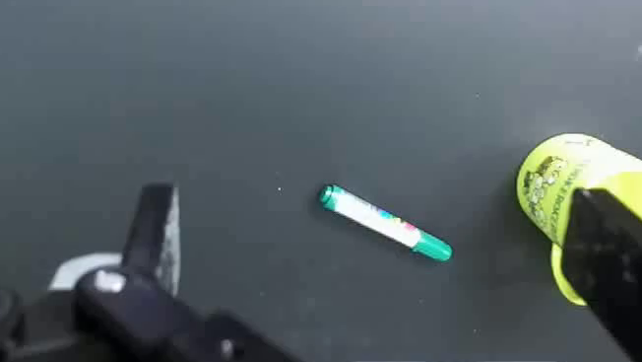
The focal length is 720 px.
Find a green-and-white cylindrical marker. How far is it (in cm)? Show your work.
Pixel: (339, 199)
Endpoints: (321, 192), (450, 257)
Span in pixels = √((450 - 321)² + (257 - 192)²) = 144 px
Actual span ≈ 12.4 cm
Distance from the camera = focal length × actual span / span in pixels = 720 × 12.4 / 144 = 62.0 cm
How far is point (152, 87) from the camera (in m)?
0.58
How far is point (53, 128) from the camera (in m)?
0.59
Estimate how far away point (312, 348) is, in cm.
63.6
